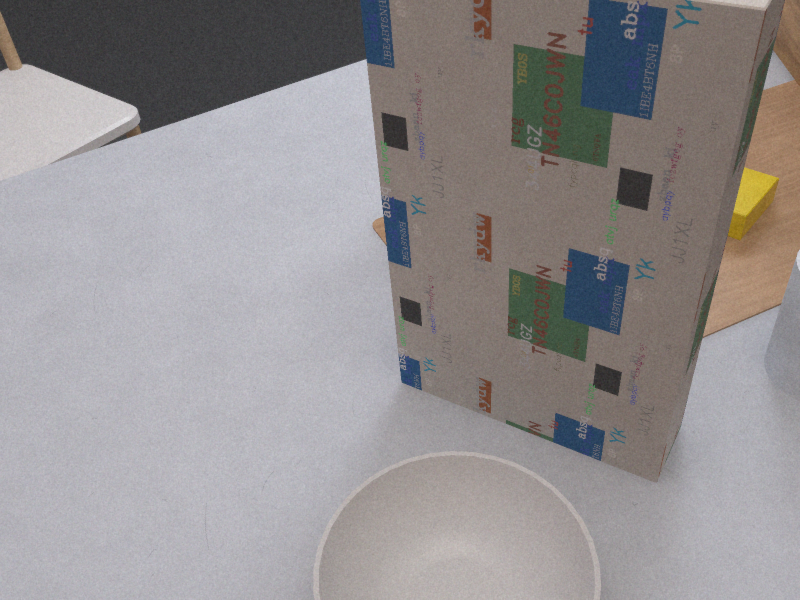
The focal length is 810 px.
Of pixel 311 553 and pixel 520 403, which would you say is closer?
pixel 311 553

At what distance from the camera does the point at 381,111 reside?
44.9 centimetres

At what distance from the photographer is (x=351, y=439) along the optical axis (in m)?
0.565

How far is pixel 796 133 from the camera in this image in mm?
812

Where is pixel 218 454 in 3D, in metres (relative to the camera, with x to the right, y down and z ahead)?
(-0.127, 0.108, 0.564)

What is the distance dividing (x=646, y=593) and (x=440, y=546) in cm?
12.2

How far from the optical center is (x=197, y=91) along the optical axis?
2578 millimetres

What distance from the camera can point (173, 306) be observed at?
0.687 metres

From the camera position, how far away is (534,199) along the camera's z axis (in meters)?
0.430

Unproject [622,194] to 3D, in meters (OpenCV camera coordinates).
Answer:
(0.110, -0.052, 0.399)

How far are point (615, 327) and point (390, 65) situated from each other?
0.626 feet

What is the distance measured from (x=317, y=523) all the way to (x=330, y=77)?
0.628 metres

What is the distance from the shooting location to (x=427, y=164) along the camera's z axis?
455mm

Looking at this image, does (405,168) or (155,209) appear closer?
(405,168)

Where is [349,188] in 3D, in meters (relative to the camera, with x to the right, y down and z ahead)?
(-0.050, -0.111, 0.802)

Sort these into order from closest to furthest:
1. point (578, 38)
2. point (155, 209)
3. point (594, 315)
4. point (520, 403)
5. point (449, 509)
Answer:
point (578, 38)
point (594, 315)
point (449, 509)
point (520, 403)
point (155, 209)

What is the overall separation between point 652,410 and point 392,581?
0.185m

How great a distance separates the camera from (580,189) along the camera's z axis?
41.1 cm

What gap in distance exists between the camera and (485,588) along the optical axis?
0.471 metres

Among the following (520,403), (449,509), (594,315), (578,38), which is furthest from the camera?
(520,403)

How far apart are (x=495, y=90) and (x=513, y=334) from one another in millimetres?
164

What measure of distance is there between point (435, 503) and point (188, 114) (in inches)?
86.37

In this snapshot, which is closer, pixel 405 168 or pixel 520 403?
pixel 405 168
